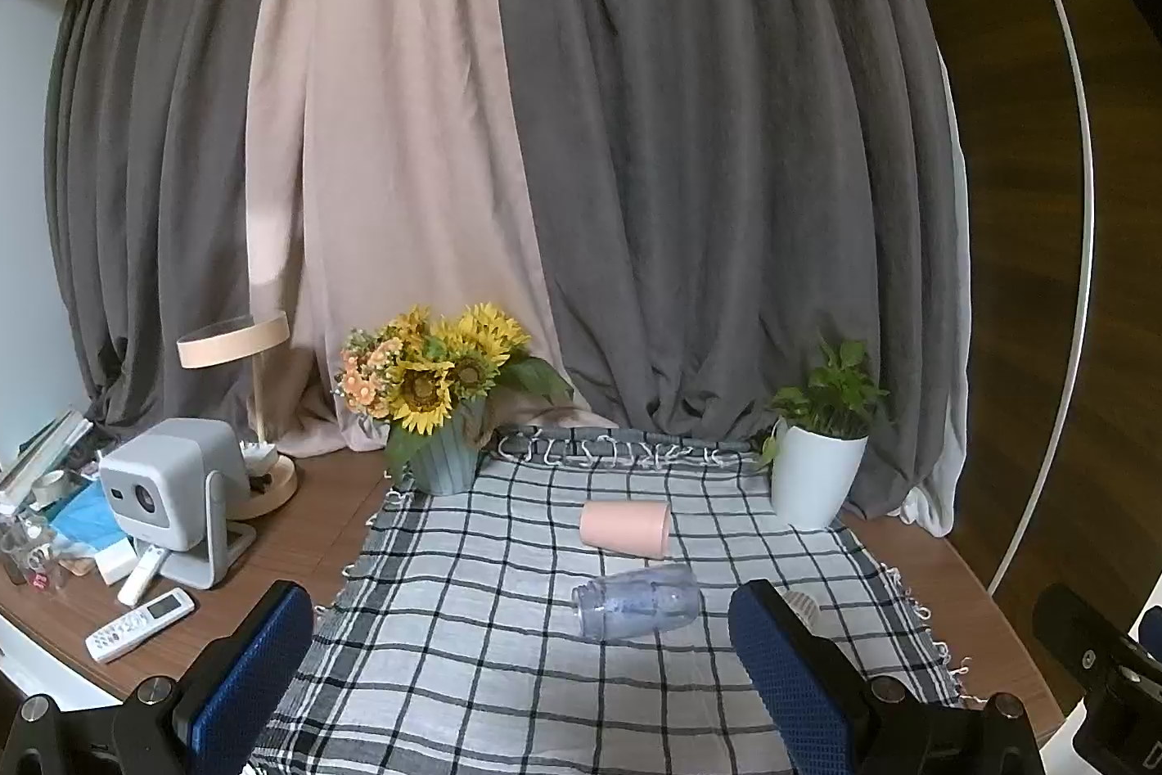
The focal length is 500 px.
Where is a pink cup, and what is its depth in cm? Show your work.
Pixel: (619, 526)
Opposite edges: (579, 528), (669, 530)
Apparent size = sqrt((669 - 579)^2 + (530 - 528)^2) = 90 px
Physical size ≈ 11.2 cm
Distance = focal length * physical size / apparent size = 500 * 11.2 / 90 = 62.2 cm
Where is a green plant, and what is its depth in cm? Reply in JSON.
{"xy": [838, 404], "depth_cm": 56.9}
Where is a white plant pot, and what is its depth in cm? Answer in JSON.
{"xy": [815, 466], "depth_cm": 59.1}
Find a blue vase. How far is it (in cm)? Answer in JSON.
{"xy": [443, 466], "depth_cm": 72.5}
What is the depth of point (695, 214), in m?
0.646
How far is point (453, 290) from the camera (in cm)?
76.1
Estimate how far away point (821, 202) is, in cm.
56.0
